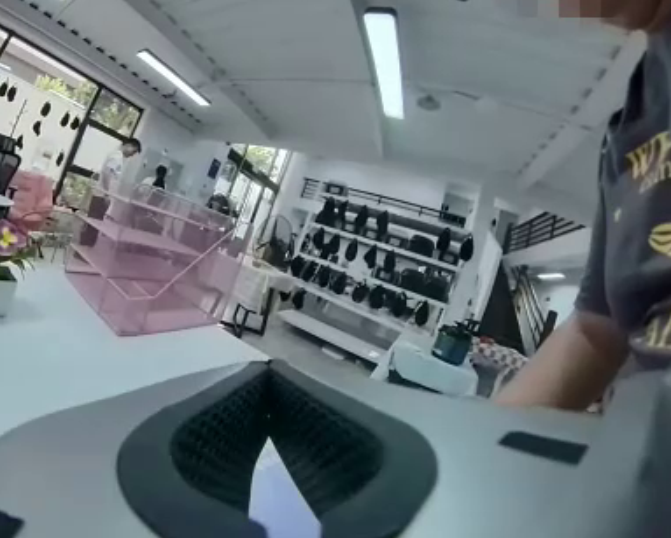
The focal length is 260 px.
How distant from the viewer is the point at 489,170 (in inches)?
133.16

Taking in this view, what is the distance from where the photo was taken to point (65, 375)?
0.734 ft

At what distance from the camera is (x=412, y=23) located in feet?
4.986

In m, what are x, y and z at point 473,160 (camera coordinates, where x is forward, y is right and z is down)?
(3.321, 1.899, -1.380)

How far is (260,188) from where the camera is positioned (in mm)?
4849

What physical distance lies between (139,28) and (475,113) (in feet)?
12.655

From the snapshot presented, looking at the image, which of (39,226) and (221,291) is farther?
(39,226)

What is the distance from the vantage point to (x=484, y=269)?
520.2 cm

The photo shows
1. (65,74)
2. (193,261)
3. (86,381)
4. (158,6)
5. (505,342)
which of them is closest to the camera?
(86,381)

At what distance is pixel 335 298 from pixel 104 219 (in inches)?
112.01

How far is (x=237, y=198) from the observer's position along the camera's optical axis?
14.998 ft

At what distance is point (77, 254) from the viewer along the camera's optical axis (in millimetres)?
433

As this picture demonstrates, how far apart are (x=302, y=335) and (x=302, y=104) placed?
3.084 m

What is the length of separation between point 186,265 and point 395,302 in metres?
2.796

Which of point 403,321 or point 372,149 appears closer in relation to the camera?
point 403,321

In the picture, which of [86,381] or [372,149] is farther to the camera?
[372,149]

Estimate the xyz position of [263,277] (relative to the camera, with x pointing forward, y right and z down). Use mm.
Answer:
(2288, -630, 85)

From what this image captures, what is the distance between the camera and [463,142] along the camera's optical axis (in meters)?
3.007

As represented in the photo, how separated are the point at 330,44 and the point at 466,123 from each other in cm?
165.6

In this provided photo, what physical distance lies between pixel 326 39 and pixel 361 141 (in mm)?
1943

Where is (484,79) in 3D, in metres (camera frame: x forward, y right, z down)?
(1.888, 1.361, -1.535)

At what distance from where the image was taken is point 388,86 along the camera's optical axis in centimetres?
189.5

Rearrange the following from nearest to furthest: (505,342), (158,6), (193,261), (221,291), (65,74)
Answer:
1. (193,261)
2. (221,291)
3. (158,6)
4. (65,74)
5. (505,342)
